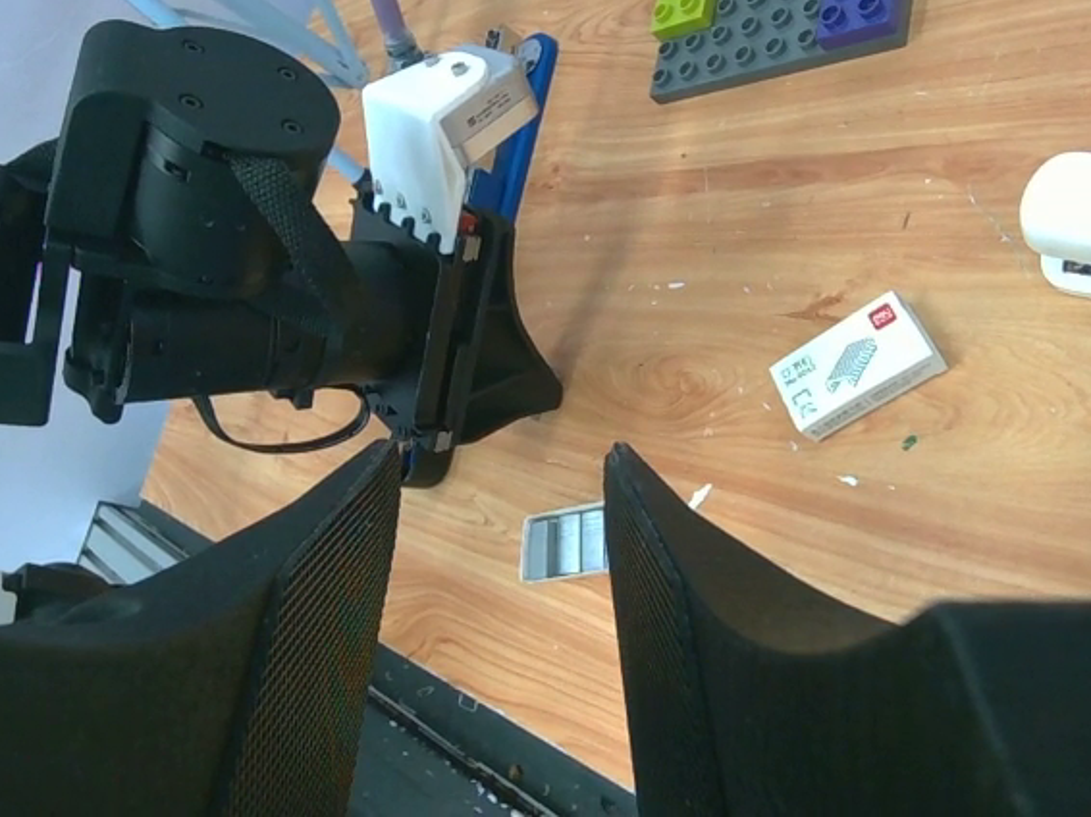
Prompt: I'm curious how wide the small white printed cardboard box is. Answer in cm. Roughly is fine. Just the number.
Response: 3

Prompt: The small white printed cardboard box — how long is it in cm? Roughly is fine. Just the number.
Response: 5

Prompt: What distance is the small white printed cardboard box from the camera at in cm? Roughly is fine. Just the number.
Response: 29

